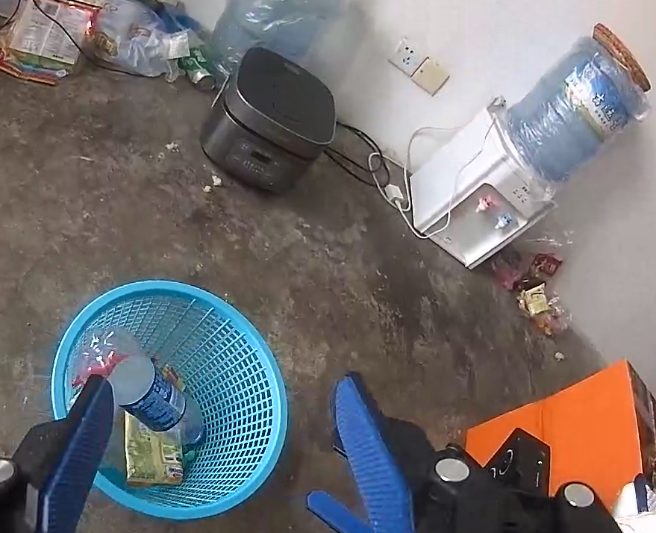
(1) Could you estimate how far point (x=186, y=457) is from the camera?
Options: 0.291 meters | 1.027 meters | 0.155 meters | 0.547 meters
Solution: 0.547 meters
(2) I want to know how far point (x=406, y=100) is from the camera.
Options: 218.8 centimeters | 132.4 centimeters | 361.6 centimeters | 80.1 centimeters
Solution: 132.4 centimeters
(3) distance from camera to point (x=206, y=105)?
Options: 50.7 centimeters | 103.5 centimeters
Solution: 103.5 centimeters
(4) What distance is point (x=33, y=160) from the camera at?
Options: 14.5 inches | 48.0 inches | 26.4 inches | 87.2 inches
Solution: 26.4 inches
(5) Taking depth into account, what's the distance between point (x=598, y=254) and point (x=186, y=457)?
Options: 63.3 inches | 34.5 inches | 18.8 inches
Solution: 63.3 inches
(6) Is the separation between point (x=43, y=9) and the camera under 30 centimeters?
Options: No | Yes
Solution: No
